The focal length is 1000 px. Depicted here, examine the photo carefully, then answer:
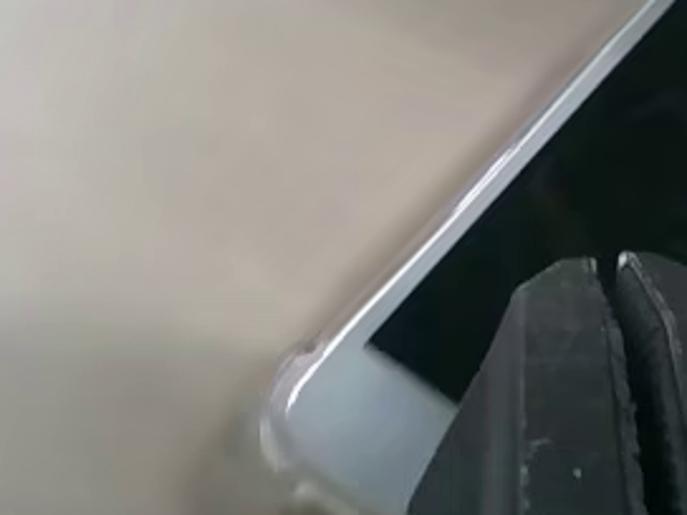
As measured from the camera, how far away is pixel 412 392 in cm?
11.4

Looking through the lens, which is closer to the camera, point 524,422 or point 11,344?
point 524,422

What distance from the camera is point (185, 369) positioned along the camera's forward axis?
0.384 ft

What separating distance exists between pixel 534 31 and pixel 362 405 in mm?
67

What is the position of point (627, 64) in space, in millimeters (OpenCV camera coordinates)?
(42, -29, 144)

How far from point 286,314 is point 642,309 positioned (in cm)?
5.4

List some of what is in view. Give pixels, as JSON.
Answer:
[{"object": "clear plastic phone case", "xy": [301, 430]}]

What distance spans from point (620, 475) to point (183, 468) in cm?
6.1

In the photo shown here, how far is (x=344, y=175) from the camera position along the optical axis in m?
0.133

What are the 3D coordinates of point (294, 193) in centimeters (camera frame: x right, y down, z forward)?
(-0.6, -0.8, 13.1)

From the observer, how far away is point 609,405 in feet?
0.216

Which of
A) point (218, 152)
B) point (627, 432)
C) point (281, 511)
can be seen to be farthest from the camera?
point (218, 152)

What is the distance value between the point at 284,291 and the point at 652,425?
0.064 metres

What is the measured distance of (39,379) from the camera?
116mm

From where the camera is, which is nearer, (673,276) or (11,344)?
(673,276)

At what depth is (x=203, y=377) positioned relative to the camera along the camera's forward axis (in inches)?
4.58

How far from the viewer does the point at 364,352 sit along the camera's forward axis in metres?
0.118

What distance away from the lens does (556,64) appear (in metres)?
0.144
